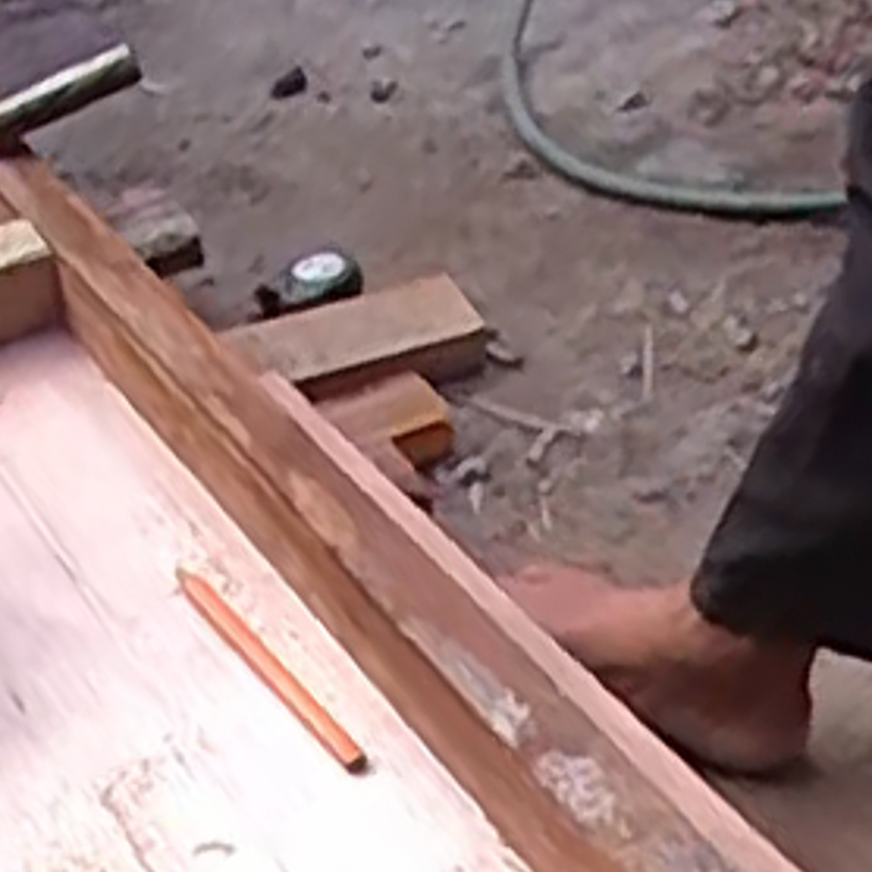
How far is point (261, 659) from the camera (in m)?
0.82
